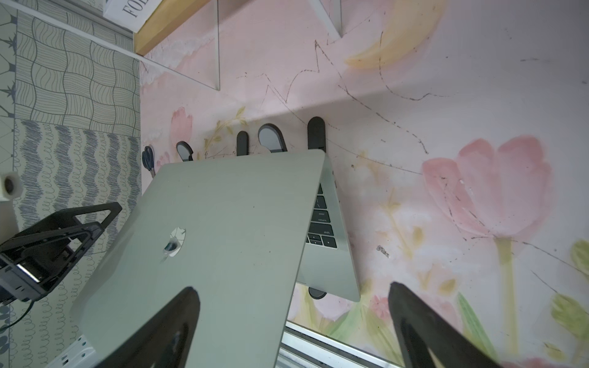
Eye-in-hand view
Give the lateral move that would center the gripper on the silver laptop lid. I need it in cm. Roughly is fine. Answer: Left: 6 centimetres
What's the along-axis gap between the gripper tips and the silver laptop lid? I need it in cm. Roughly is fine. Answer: Roughly 12 centimetres
